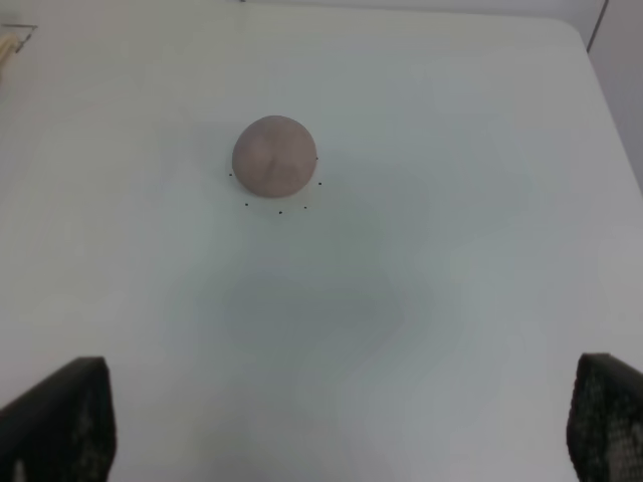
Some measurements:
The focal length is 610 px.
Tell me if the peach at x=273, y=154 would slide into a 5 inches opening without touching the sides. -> Yes
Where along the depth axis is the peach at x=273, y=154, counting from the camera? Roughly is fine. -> Approx. 46 centimeters
